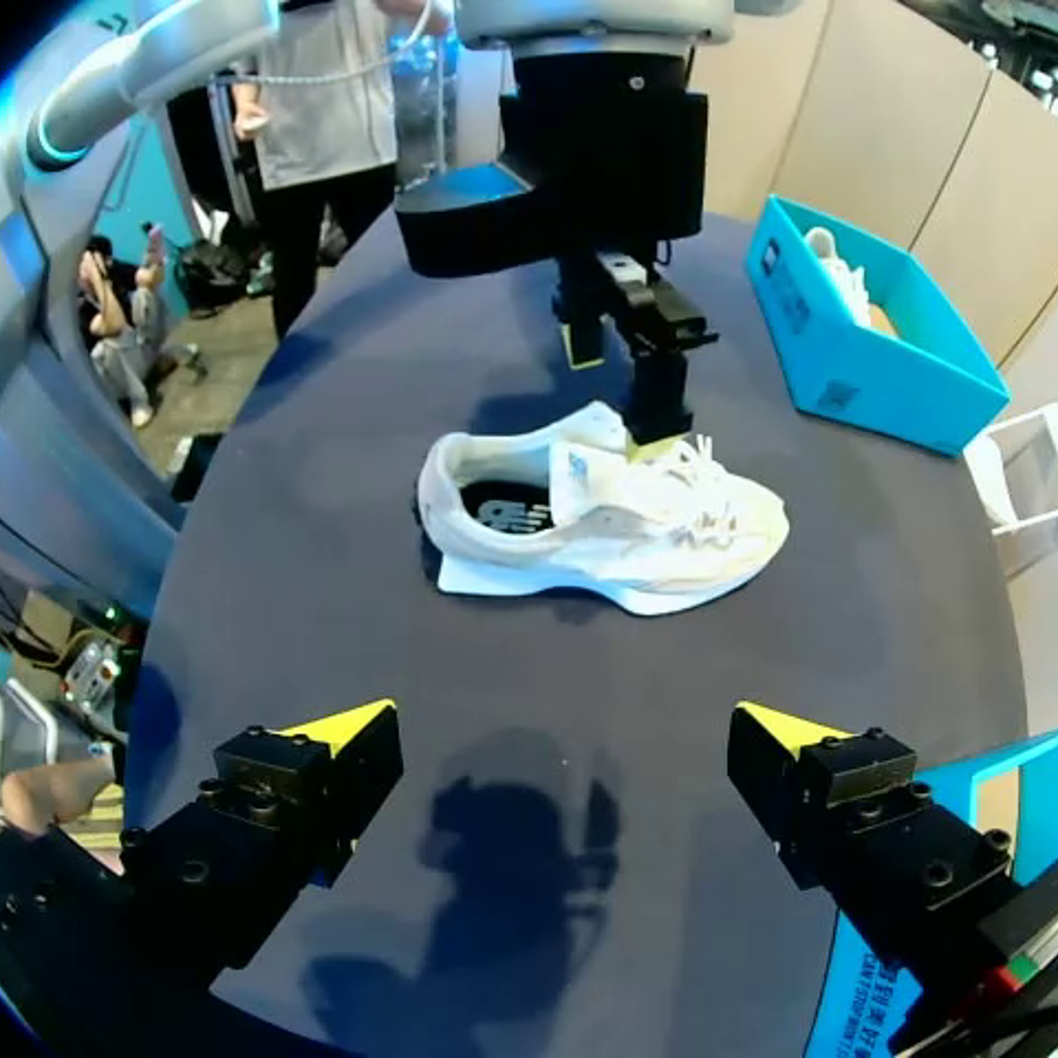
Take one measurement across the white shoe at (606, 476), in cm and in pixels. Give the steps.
True size ~ 12.4 cm
Endpoints: (594, 591), (614, 413)
Size in the image = sqrt((614 - 594)**2 + (591 - 413)**2) = 179 px
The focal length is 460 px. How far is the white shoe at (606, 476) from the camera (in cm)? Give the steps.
Depth = focal length * true size / size in the image = 460 * 12.4 / 179 = 31.9 cm
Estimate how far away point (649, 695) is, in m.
0.33
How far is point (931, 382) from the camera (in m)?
0.39
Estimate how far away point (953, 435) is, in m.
0.46
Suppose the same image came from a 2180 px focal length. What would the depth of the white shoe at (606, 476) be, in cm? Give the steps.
Depth = focal length * true size / size in the image = 2180 * 12.4 / 179 = 151.0 cm
